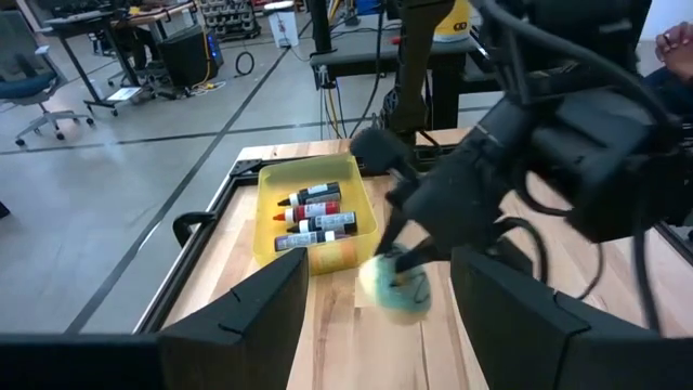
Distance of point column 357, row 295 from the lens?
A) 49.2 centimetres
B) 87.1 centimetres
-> A) 49.2 centimetres
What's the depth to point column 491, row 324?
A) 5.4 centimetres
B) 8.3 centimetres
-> B) 8.3 centimetres
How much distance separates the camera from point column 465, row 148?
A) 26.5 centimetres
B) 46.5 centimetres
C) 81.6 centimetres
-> A) 26.5 centimetres
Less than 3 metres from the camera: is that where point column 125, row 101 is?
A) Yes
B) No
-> B) No
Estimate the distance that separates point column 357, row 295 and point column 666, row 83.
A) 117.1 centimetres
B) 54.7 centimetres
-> A) 117.1 centimetres
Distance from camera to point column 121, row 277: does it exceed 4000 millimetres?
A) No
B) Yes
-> A) No
